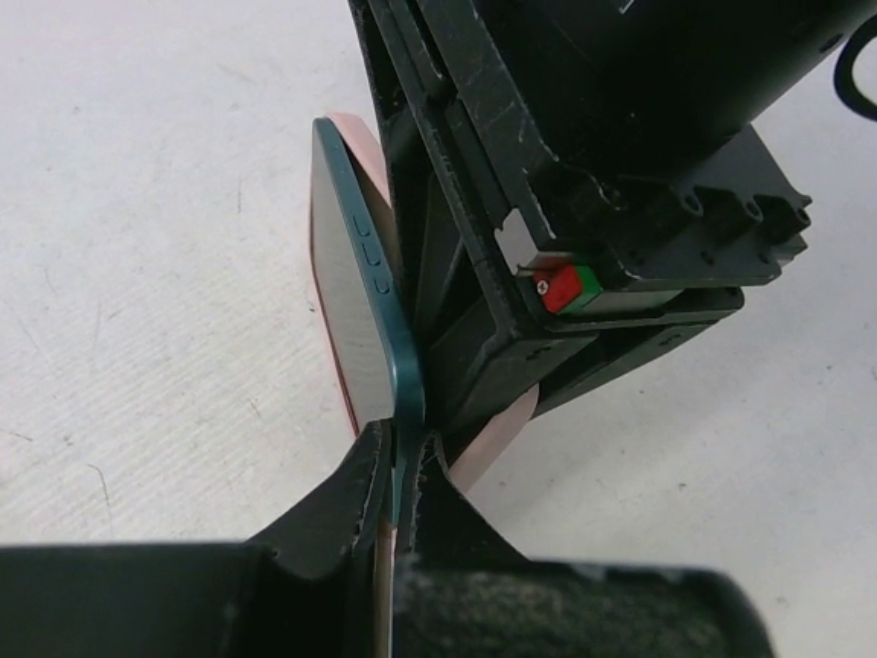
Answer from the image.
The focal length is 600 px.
Compared with the jaws, is the phone located at (504, 425) on the left or the right?
(A) right
(B) left
Answer: A
